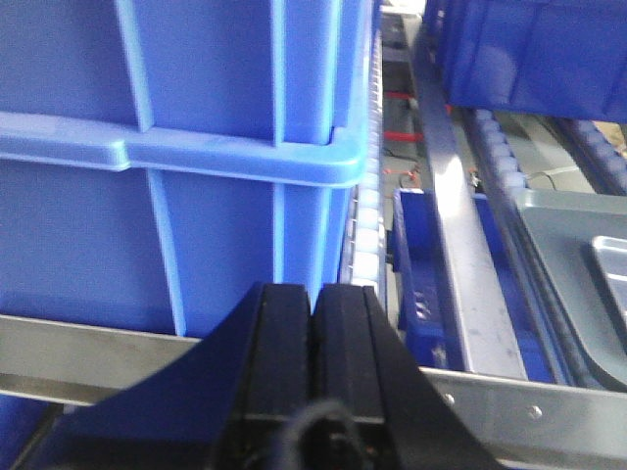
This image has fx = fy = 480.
Input: Which one is farther, camera-wise: the tall blue crate at x=176, y=147 or the silver tray at x=613, y=274?
Output: The silver tray
Input: depth from camera for point x=540, y=396
Output: 314 millimeters
Input: Distance of point x=71, y=159 from the lens?
Output: 237 millimeters
Input: What distance separates point x=377, y=438 from the camera?
Output: 69 millimeters
Input: Estimate the distance that separates the tall blue crate at x=176, y=147 and point x=190, y=96.
Output: 25 millimeters
